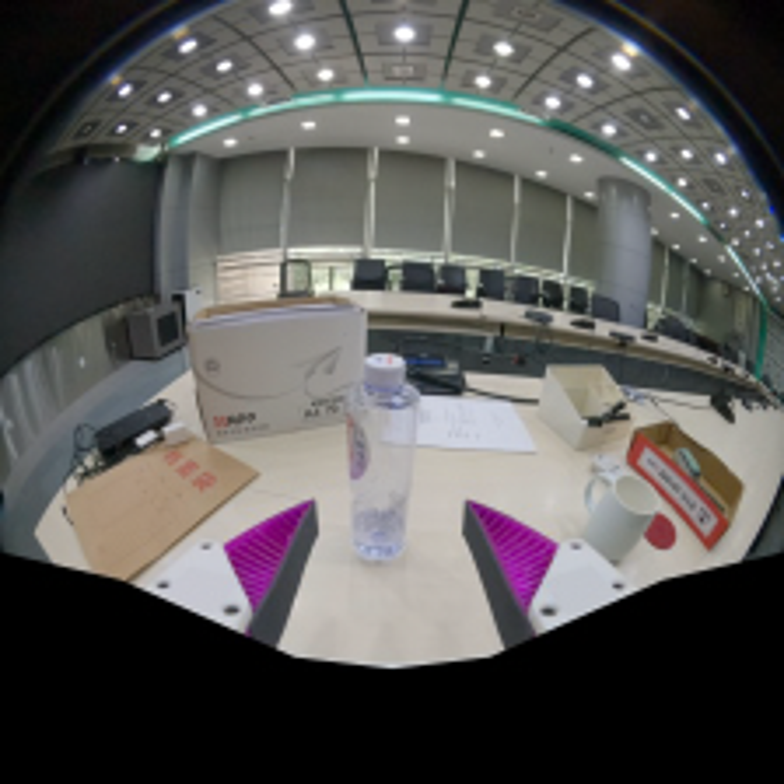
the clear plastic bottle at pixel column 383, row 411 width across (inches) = 2.2
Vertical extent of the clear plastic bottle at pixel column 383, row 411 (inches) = 9.2
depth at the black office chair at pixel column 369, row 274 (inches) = 182.3
